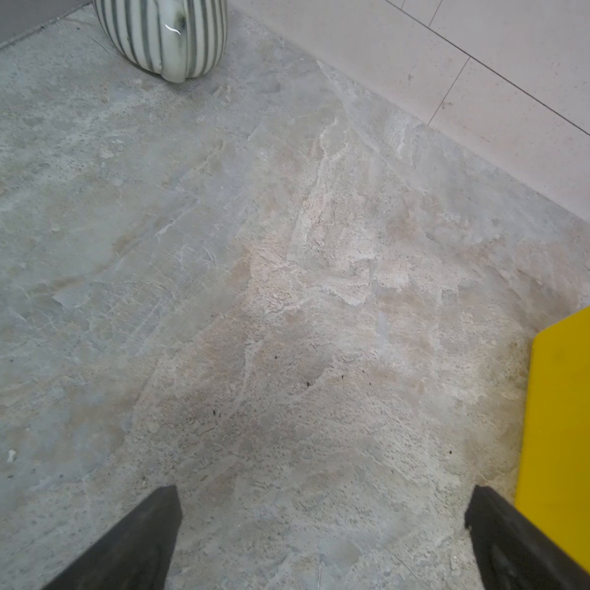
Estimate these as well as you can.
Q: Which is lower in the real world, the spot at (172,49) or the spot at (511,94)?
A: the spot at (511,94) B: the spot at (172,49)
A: B
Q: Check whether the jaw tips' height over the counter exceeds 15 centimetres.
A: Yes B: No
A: B
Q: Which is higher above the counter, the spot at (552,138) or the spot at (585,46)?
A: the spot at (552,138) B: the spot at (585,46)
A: B
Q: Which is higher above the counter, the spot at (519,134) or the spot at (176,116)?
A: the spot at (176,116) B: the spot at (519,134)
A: B
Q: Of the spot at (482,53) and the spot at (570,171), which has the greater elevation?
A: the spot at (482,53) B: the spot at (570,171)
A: A
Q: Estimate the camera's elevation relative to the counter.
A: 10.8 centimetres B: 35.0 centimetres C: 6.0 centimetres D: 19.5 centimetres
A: D
